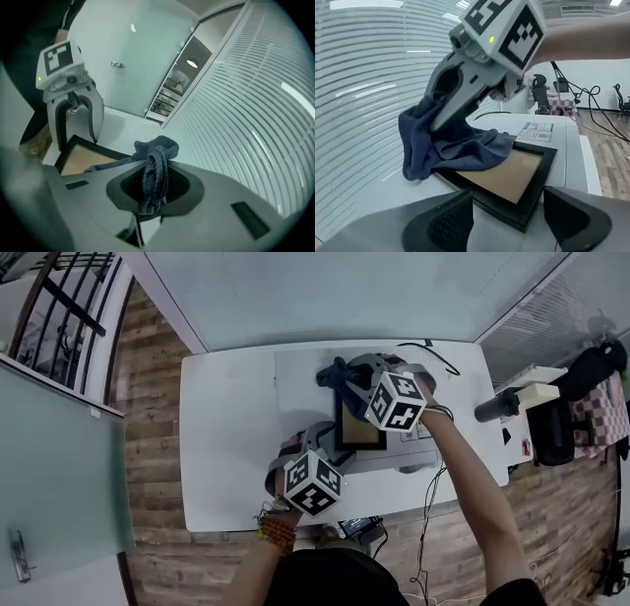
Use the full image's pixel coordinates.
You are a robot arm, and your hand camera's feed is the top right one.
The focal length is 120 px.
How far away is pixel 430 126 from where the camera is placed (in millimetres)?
163

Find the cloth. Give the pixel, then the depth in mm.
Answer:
(441, 146), 176 mm

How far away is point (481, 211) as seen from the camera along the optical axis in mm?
106

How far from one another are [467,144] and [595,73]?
12.174 feet

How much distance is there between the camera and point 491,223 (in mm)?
92

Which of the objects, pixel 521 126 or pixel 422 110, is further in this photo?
pixel 521 126

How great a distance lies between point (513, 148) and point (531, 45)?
0.482 feet

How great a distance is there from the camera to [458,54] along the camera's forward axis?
5.65 inches

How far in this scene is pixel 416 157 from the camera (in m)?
0.161

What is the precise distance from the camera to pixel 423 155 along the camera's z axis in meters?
0.166

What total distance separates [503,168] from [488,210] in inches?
2.25

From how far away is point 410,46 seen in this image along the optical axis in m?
0.380

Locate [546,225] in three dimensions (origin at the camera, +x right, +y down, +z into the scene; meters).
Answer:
(0.059, 0.090, 0.071)

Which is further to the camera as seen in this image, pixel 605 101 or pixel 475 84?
pixel 605 101

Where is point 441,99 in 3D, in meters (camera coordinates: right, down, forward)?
(-0.040, -0.034, 0.156)

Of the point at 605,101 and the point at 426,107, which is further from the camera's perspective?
the point at 605,101

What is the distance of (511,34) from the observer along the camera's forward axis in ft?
0.282

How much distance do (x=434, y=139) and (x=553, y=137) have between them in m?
0.207
